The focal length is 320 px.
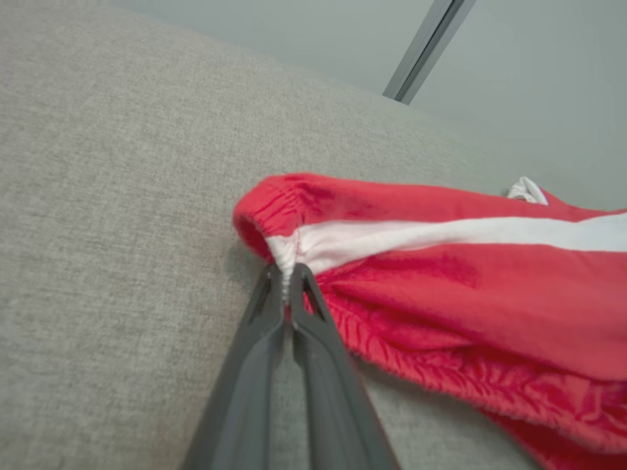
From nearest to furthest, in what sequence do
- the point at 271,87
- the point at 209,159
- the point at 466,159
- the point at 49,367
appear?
the point at 49,367 < the point at 209,159 < the point at 271,87 < the point at 466,159

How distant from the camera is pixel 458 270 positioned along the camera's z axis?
130 mm

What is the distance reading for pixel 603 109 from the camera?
0.697m

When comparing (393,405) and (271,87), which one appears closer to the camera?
(393,405)

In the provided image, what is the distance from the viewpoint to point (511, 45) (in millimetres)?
596

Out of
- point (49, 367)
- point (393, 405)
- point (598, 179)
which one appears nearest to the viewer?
point (49, 367)

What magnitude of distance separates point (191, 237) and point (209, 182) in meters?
0.032

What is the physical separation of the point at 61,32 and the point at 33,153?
0.401 feet

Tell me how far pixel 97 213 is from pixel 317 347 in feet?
0.294

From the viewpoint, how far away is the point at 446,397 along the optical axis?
11.7cm

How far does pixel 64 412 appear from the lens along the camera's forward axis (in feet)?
0.231

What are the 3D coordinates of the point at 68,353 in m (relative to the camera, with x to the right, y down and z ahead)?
(-0.064, 0.031, 0.078)

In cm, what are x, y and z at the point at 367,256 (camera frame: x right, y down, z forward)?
(2.0, 0.8, 12.4)

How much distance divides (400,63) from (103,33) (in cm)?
52.7

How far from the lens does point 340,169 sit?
0.595 feet

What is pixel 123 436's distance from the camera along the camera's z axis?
7.2cm

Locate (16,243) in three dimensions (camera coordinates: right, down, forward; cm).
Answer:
(-9.0, 0.2, 9.0)

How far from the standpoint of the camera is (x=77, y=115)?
0.442 ft

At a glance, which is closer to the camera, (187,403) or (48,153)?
(187,403)

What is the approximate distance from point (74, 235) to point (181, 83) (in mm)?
124

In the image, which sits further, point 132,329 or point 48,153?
point 48,153

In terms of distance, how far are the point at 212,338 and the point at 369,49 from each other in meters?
0.611

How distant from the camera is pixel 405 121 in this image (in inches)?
11.33
